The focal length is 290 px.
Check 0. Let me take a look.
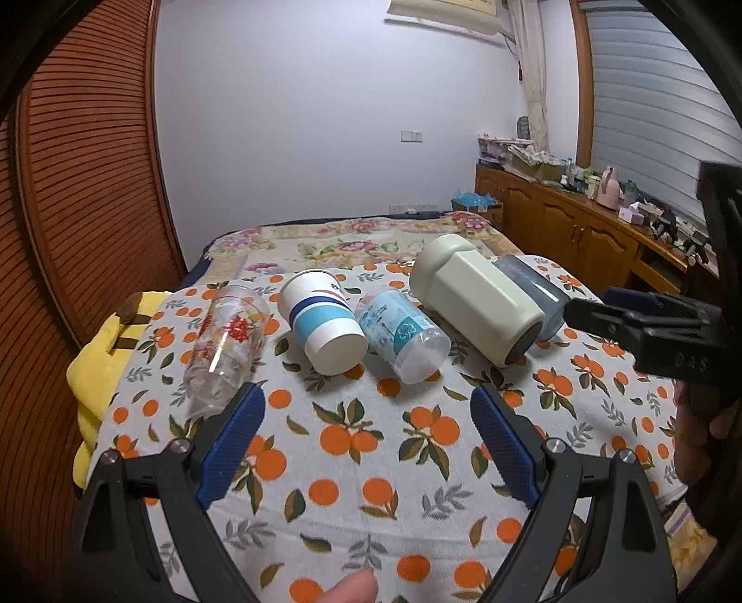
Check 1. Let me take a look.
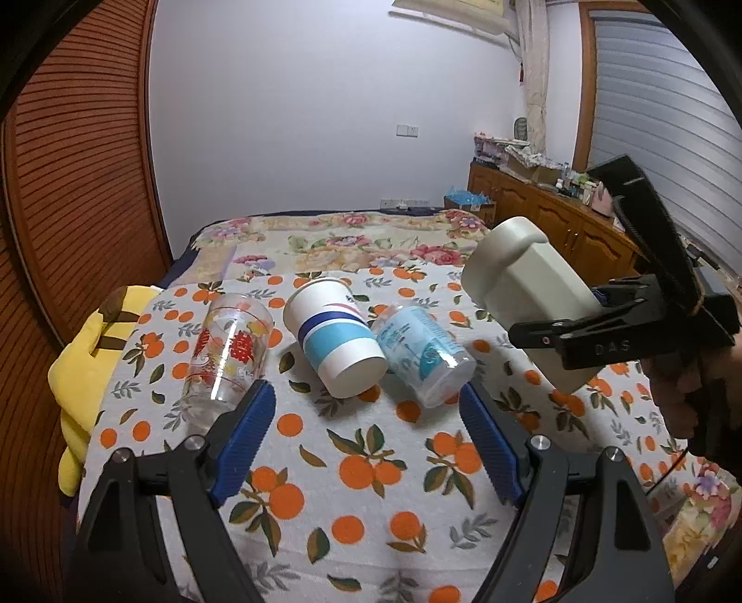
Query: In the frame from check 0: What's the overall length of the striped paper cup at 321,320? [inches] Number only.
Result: 4.1
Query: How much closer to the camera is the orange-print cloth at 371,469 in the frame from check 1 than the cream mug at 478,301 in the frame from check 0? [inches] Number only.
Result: 2.5
